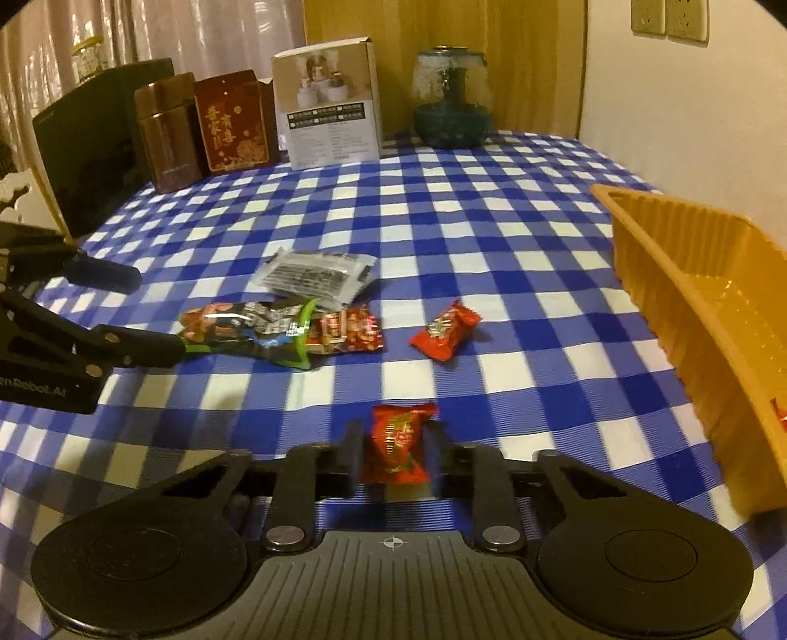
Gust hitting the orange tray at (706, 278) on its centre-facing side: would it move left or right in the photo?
right
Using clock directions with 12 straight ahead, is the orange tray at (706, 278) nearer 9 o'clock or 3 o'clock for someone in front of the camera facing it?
9 o'clock
